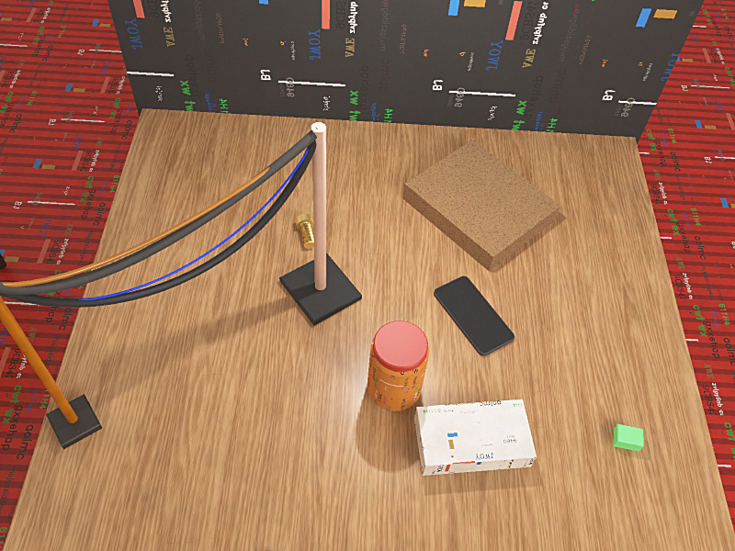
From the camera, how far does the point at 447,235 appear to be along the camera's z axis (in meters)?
1.353

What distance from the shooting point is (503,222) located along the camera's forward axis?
132.5 centimetres

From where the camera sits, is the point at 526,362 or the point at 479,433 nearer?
the point at 479,433

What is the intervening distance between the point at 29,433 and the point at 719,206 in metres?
2.029

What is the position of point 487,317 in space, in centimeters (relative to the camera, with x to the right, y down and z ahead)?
(20.2, 7.0, 124.7)

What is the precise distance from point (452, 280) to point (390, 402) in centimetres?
28.1

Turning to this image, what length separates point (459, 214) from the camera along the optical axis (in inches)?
52.43

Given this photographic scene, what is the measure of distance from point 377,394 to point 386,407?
0.030 m

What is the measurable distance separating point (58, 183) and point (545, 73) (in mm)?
1487

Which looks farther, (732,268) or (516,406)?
(732,268)

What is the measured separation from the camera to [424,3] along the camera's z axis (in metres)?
1.298

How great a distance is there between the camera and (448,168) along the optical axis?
139.7 cm

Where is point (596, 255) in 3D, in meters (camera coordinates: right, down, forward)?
(0.417, -0.036, 1.346)

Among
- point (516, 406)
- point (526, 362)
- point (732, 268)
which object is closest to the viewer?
point (516, 406)

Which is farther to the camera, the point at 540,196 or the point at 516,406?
the point at 540,196

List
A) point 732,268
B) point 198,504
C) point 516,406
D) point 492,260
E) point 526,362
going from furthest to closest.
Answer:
point 732,268 → point 492,260 → point 526,362 → point 516,406 → point 198,504

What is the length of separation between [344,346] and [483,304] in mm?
250

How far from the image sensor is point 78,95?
2.422 m

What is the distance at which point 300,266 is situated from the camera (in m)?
1.283

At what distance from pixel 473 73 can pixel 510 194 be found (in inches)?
9.86

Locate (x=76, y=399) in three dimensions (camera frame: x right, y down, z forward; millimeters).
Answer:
(-440, 187, 1120)

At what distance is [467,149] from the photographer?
143.0 centimetres

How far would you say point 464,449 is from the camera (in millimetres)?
1075
